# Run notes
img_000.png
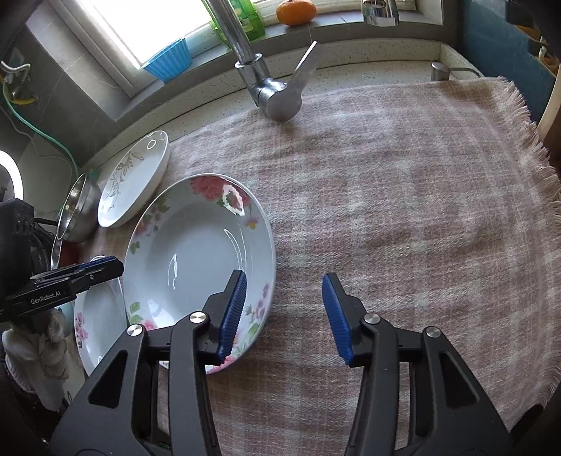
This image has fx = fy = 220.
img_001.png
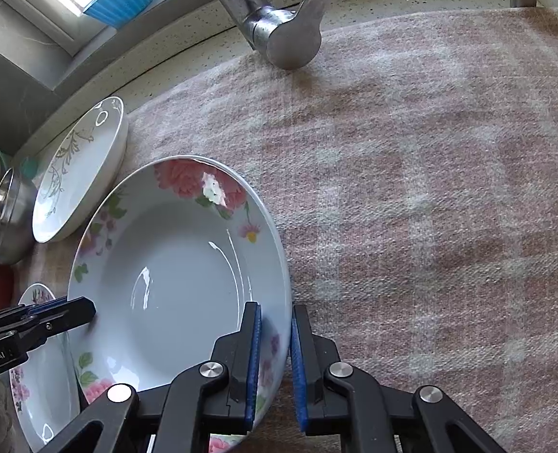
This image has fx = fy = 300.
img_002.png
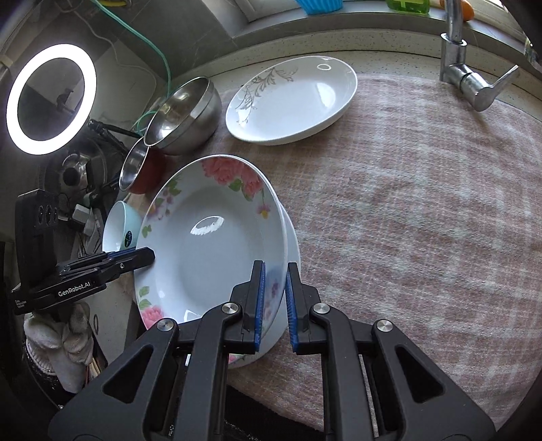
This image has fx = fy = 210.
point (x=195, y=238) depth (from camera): 19.3 cm
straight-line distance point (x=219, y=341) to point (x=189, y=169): 16.6 cm
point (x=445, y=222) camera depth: 13.6 cm
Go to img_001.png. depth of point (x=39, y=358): 22.5 cm
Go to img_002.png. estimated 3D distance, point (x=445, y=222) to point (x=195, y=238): 23.4 cm
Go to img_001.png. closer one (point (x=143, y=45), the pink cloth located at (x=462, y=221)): The pink cloth located at (x=462, y=221)
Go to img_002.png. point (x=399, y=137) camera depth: 17.9 cm
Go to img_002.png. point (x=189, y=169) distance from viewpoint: 18.8 cm
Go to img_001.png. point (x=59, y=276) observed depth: 25.0 cm
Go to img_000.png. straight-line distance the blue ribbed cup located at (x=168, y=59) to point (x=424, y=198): 49.4 cm
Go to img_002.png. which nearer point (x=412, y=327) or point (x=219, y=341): Point (x=219, y=341)
